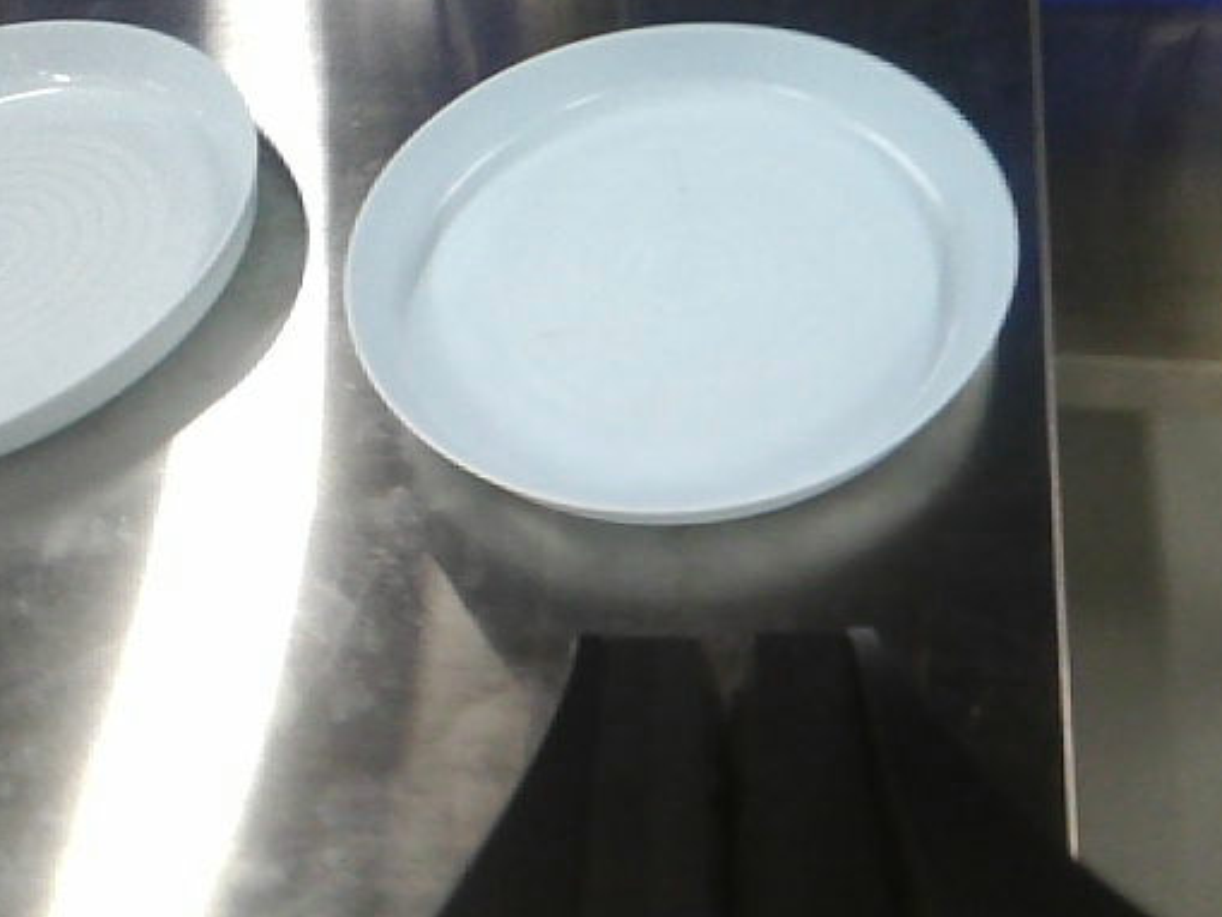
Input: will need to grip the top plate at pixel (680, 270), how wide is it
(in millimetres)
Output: 180 mm.
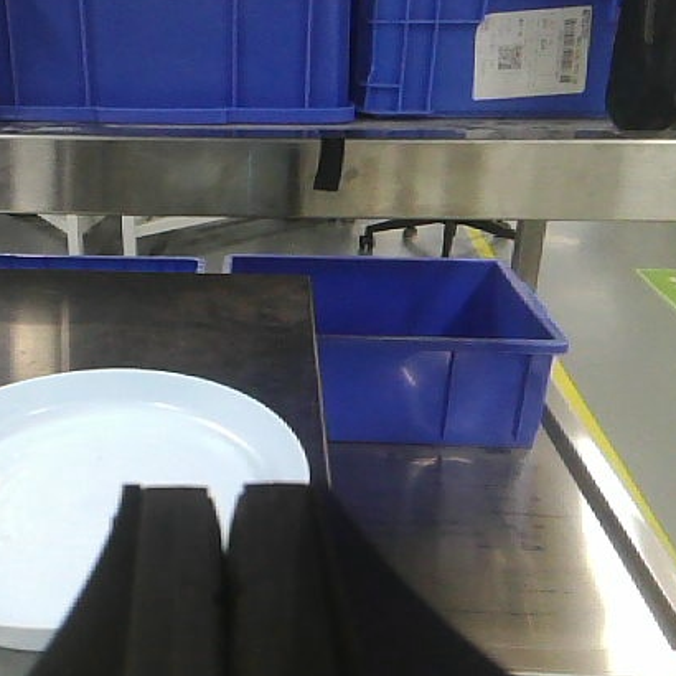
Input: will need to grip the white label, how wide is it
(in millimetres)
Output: 100 mm.
